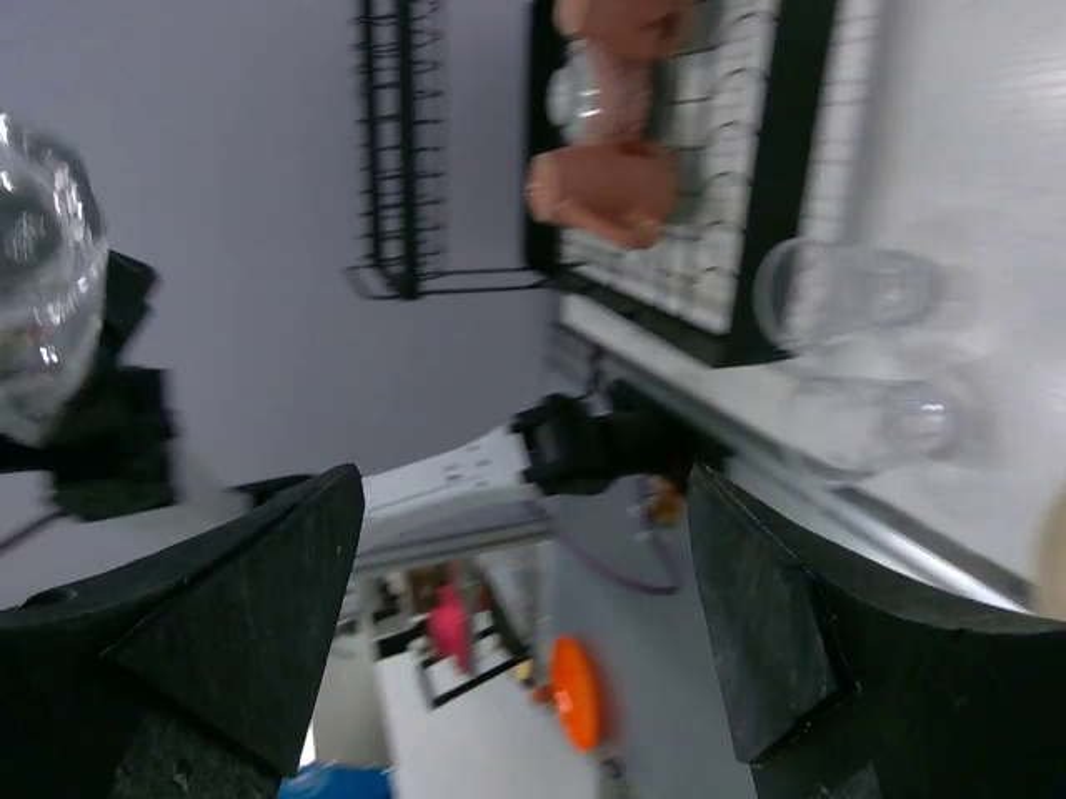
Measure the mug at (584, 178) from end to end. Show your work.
Real span ≈ 12.5 cm
Edges: (532, 163), (674, 205)
Apparent span = √((674 − 532)² + (205 − 163)²) = 148 px
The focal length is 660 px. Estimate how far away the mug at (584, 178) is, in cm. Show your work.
Distance = focal length × real span / apparent span = 660 × 12.5 / 148 = 55.7 cm
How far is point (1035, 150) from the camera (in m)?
0.31
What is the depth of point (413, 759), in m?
1.49
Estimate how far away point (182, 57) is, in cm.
64.8
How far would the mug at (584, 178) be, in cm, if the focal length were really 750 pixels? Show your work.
Distance = focal length × real span / apparent span = 750 × 12.5 / 148 = 63.3 cm
